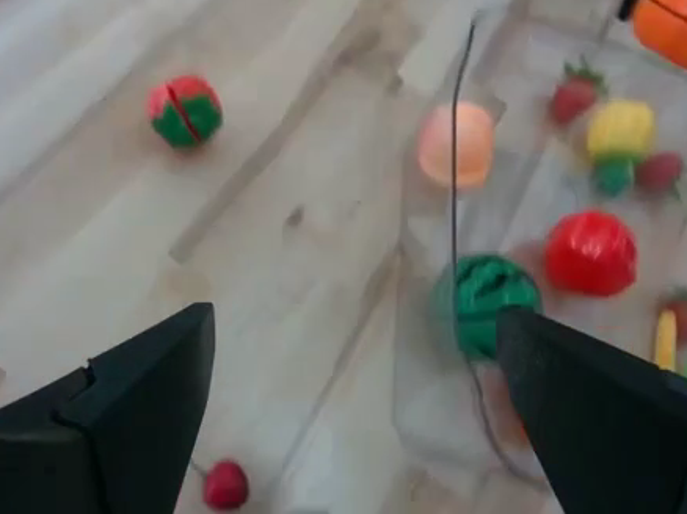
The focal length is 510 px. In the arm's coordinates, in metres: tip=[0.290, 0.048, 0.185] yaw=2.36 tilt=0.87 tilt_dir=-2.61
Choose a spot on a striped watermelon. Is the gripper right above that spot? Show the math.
Striped watermelon: at (184, 104)
Going straight down, the gripper lands at: (232, 429)
Error right in the image ≈ -0.047 m
Error up in the image ≈ 0.167 m
Image right, in the arm's axes = (cos(yaw), sin(yaw)) = (cos(2.36), sin(2.36)) = (-0.710, 0.704)
Image up, in the arm's axes = (-sin(yaw), cos(yaw)) = (-0.704, -0.710)
Move = error right * image right + error up * image up = -0.047 * (-0.710, 0.704) + 0.167 * (-0.704, -0.710) = (-0.084, -0.152) m
New position = tip + move = (0.290, 0.048) + (-0.084, -0.152) = (0.206, -0.104) m
Distance to move = sqrt((-0.084)^2 + (-0.152)^2) = 0.174 m
Lined up (within 0.02 m)? 0.174 >= 0.02, so no
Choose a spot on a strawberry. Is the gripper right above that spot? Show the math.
Strawberry: at (581, 88)
Going straight down, the gripper lands at: (232, 429)
Error right in the image ≈ 0.255 m
Error up in the image ≈ 0.261 m
Image right, in the arm's axes = (cos(yaw), sin(yaw)) = (cos(2.36), sin(2.36)) = (-0.710, 0.704)
Image up, in the arm's axes = (-sin(yaw), cos(yaw)) = (-0.704, -0.710)
Move = error right * image right + error up * image up = 0.255 * (-0.710, 0.704) + 0.261 * (-0.704, -0.710) = (-0.365, -0.006) m
New position = tip + move = (0.290, 0.048) + (-0.365, -0.006) = (-0.075, 0.042) m
Distance to move = sqrt((-0.365)^2 + (-0.006)^2) = 0.365 m
Lined up (within 0.02 m)? 0.365 >= 0.02, so no
